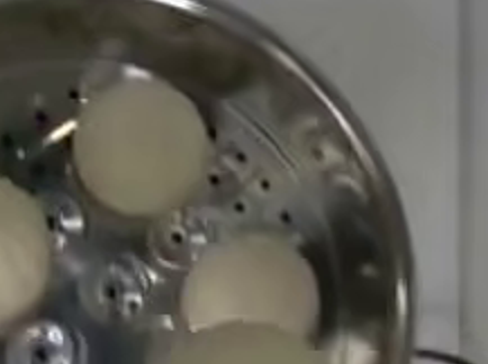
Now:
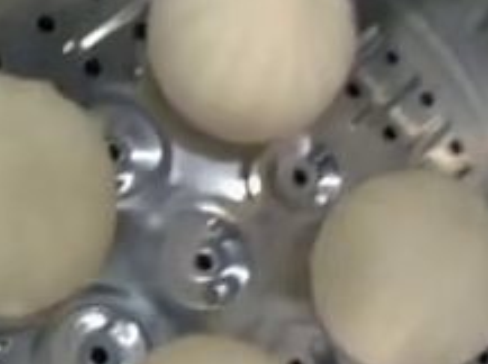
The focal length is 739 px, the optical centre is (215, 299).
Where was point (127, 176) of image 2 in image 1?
[60, 238]
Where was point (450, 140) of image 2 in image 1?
[281, 211]
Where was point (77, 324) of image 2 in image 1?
[25, 334]
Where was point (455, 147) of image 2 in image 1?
[284, 215]
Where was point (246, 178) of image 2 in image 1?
[141, 238]
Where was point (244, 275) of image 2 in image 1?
[138, 300]
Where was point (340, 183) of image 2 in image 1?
[205, 240]
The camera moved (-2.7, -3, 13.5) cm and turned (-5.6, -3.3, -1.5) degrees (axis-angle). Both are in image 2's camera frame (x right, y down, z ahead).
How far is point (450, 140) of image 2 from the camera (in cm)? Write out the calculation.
In image 1: (281, 211)
Lens distortion: small
Corrected for the turn = (281, 211) rotated by (5.6, 3.3, 1.5) degrees = (329, 138)
Disparity in x = 329 - 450 = -121 px
Pixels from centre = 329 - 215 = 114 px
Depth = (focal length · move right - pixels from centre · move ahead) / disparity = (739 · (-2.7) - 114 · 13.5) / (-121) = (-1995.3 - 1539) / (-121) = -3534.3 / (-121) = 29.2 cm
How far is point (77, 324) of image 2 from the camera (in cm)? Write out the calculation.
In image 1: (25, 334)
Lens distortion: small
Corrected for the turn = (25, 334) rotated by (5.6, 3.3, 1.5) degrees = (70, 257)
Disparity in y = 257 - 324 = -67 px
Pixels from centre = 257 - 299 = -42 px
Depth = (focal length · move down - pixels from centre · move ahead) / disparity = (739 · (-3) - (-42) · 13.5) / (-67) = (-2217 - (-567)) / (-67) = -1650 / (-67) = 24.6 cm
